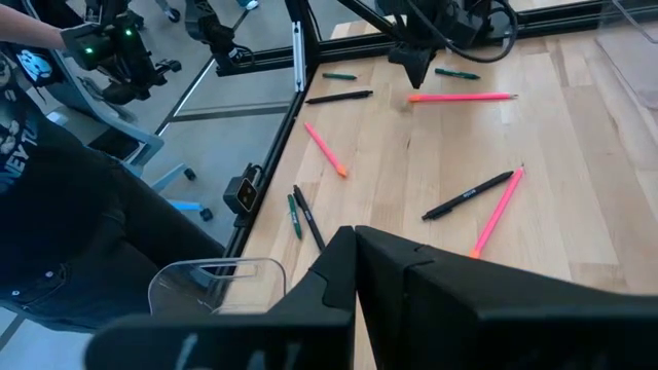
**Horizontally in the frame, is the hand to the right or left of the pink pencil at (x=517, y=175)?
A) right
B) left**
B

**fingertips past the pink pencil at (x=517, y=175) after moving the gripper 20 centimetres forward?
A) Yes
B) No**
B

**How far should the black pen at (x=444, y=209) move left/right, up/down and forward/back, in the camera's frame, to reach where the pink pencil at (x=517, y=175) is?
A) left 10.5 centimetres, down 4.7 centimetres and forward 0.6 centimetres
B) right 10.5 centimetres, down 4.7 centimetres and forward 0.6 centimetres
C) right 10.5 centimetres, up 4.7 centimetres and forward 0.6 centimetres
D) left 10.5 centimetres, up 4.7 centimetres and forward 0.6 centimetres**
C

